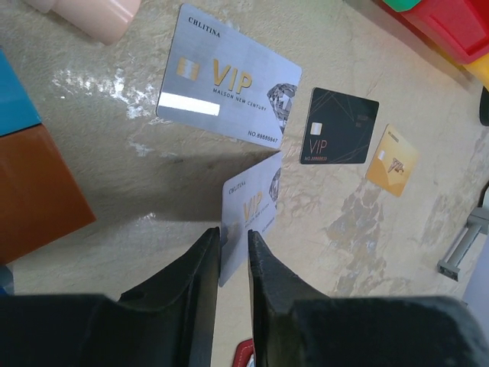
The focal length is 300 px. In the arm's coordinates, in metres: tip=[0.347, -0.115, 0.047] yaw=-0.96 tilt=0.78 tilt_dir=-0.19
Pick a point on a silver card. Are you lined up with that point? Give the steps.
Silver card: at (252, 202)
Spot straight below the gripper: (199, 211)
Error right in the picture: about 0.025 m
Error up in the picture: about 0.006 m
Picture right, in the arm's axes = (cos(yaw), sin(yaw)) = (cos(-0.96), sin(-0.96)) = (0.574, -0.819)
Picture up, in the arm's axes = (-sin(yaw), cos(yaw)) = (0.819, 0.574)
Move = error right * picture right + error up * picture up = 0.025 * (0.574, -0.819) + 0.006 * (0.819, 0.574) = (0.019, -0.017) m
Target = tip + move = (0.347, -0.115) + (0.019, -0.017) = (0.366, -0.132) m
Length of the move = sqrt(0.019^2 + (-0.017)^2) = 0.025 m
Lined up (within 0.02 m)? 0.025 >= 0.02, so no
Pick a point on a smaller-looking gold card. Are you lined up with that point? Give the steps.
Smaller-looking gold card: at (392, 160)
Spot straight below the gripper: (199, 211)
Error right in the picture: about 0.213 m
Error up in the picture: about 0.001 m
Picture right, in the arm's axes = (cos(yaw), sin(yaw)) = (cos(-0.96), sin(-0.96)) = (0.574, -0.819)
Picture up, in the arm's axes = (-sin(yaw), cos(yaw)) = (0.819, 0.574)
Move = error right * picture right + error up * picture up = 0.213 * (0.574, -0.819) + 0.001 * (0.819, 0.574) = (0.123, -0.174) m
Target = tip + move = (0.347, -0.115) + (0.123, -0.174) = (0.470, -0.289) m
Length of the move = sqrt(0.123^2 + (-0.174)^2) = 0.213 m
Lined up (within 0.02 m)? 0.213 >= 0.02, so no
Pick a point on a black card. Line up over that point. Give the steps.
Black card: at (338, 126)
Spot straight below the gripper: (199, 211)
Error right in the picture: about 0.120 m
Error up in the picture: about 0.041 m
Picture right, in the arm's axes = (cos(yaw), sin(yaw)) = (cos(-0.96), sin(-0.96)) = (0.574, -0.819)
Picture up, in the arm's axes = (-sin(yaw), cos(yaw)) = (0.819, 0.574)
Move = error right * picture right + error up * picture up = 0.120 * (0.574, -0.819) + 0.041 * (0.819, 0.574) = (0.102, -0.075) m
Target = tip + move = (0.347, -0.115) + (0.102, -0.075) = (0.449, -0.190) m
Length of the move = sqrt(0.102^2 + (-0.075)^2) = 0.127 m
Lined up before moving (within 0.02 m)? 0.127 >= 0.02, so no
